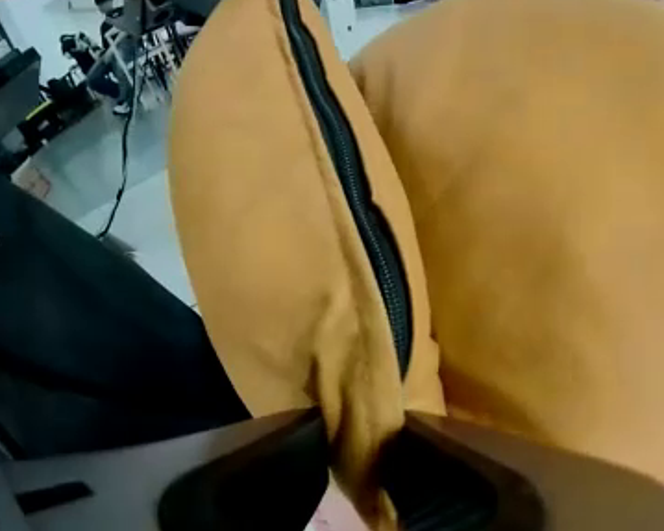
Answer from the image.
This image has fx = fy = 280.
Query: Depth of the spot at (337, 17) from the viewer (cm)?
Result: about 40.8 centimeters
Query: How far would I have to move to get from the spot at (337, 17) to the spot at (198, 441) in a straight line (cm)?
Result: about 59.8 centimeters
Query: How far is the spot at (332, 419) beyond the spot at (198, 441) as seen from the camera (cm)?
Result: about 3.1 centimeters
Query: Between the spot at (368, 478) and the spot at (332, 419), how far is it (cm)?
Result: about 2.8 centimeters
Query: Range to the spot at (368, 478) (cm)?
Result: about 8.8 centimeters
